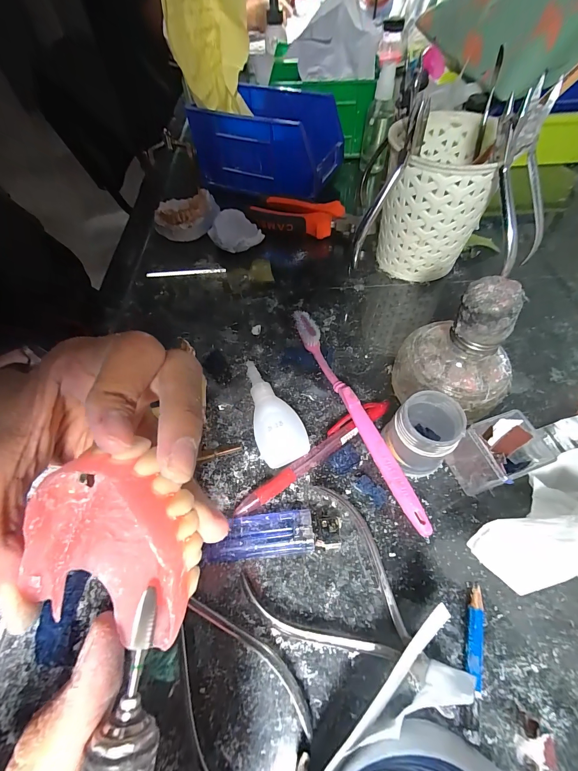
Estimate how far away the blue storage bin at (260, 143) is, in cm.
40.3
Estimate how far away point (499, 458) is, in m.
0.182
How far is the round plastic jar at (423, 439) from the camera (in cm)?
21.0
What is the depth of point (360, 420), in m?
0.230
